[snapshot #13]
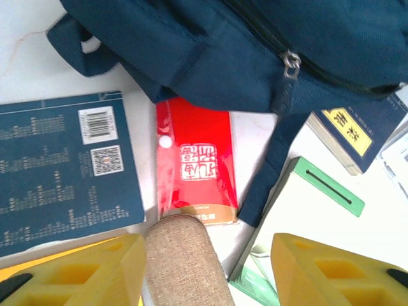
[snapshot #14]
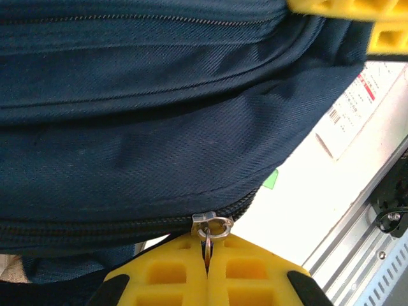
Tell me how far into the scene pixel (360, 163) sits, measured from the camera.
~29.7cm

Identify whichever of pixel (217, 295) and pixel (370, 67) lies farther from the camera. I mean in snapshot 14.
pixel (370, 67)

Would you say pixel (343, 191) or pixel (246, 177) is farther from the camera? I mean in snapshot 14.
pixel (343, 191)

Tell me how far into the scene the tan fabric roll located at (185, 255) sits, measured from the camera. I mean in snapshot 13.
~20.0cm

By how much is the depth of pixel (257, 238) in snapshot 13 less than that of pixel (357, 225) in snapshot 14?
5.5cm

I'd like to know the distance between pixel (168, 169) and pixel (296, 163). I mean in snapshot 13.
~13.4cm

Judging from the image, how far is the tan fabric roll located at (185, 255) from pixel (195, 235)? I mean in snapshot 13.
~1.7cm

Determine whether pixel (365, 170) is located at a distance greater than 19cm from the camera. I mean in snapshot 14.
yes

